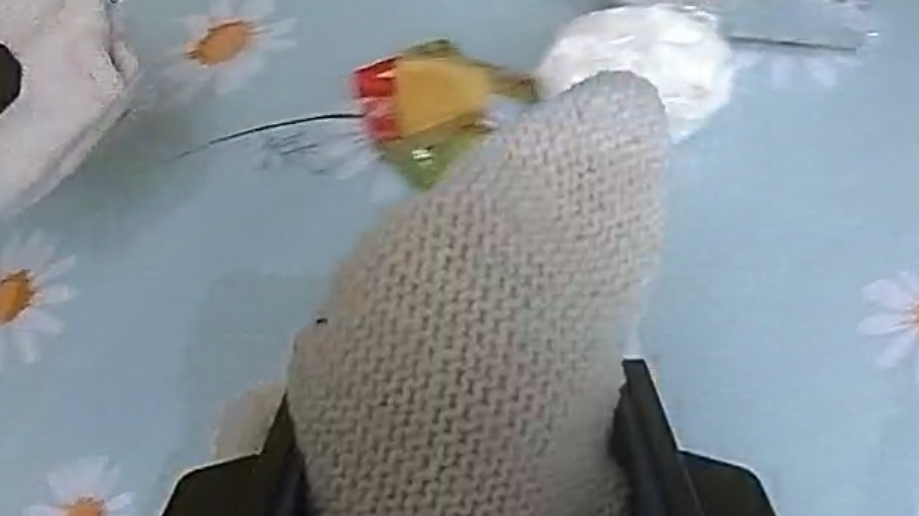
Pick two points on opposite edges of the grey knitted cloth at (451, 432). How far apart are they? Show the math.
Real size ≈ 3.4 cm
Edge pixels: (297, 425), (607, 441)
Size in pixels = sqrt((607 - 297)^2 + (441 - 425)^2) = 310 px
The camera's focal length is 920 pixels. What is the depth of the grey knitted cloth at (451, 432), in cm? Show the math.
Distance = focal length * real size / size in pixels = 920 * 3.4 / 310 = 10.1 cm
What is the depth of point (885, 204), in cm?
23.4
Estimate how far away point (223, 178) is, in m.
0.311
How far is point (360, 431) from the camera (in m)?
0.092
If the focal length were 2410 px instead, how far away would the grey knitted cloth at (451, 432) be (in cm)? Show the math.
Distance = focal length * real size / size in pixels = 2410 * 3.4 / 310 = 26.4 cm
